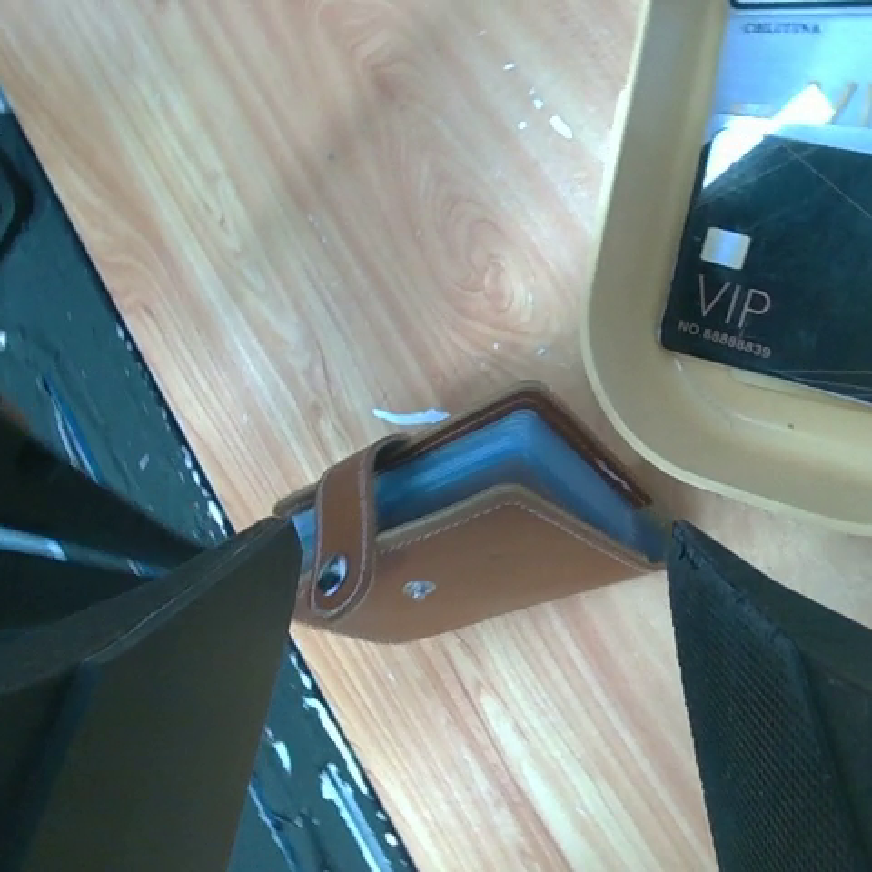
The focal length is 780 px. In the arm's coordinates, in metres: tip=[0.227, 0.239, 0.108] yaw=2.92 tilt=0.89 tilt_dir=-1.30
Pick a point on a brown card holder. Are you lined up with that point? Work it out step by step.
Brown card holder: at (493, 554)
Spot straight below the gripper: (568, 498)
Error right in the picture ≈ -0.016 m
Error up in the picture ≈ -0.014 m
Picture right, in the arm's axes = (cos(yaw), sin(yaw)) = (cos(2.92), sin(2.92)) = (-0.976, 0.220)
Picture up, in the arm's axes = (-sin(yaw), cos(yaw)) = (-0.220, -0.976)
Move = error right * picture right + error up * picture up = -0.016 * (-0.976, 0.220) + (-0.014) * (-0.220, -0.976) = (0.019, 0.010) m
Goal = tip + move = (0.227, 0.239) + (0.019, 0.010) = (0.246, 0.249) m
Length of the move = sqrt(0.019^2 + 0.010^2) = 0.021 m
Lined up (within 0.02 m)? 0.021 >= 0.02, so no
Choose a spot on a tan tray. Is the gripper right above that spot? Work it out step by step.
Tan tray: at (820, 458)
Spot straight below the gripper: (568, 498)
Error right in the picture ≈ 0.047 m
Error up in the picture ≈ 0.008 m
Picture right, in the arm's axes = (cos(yaw), sin(yaw)) = (cos(2.92), sin(2.92)) = (-0.976, 0.220)
Picture up, in the arm's axes = (-sin(yaw), cos(yaw)) = (-0.220, -0.976)
Move = error right * picture right + error up * picture up = 0.047 * (-0.976, 0.220) + 0.008 * (-0.220, -0.976) = (-0.048, 0.003) m
Goal = tip + move = (0.227, 0.239) + (-0.048, 0.003) = (0.179, 0.242) m
Length of the move = sqrt((-0.048)^2 + 0.003^2) = 0.048 m
Lined up (within 0.02 m)? 0.048 >= 0.02, so no
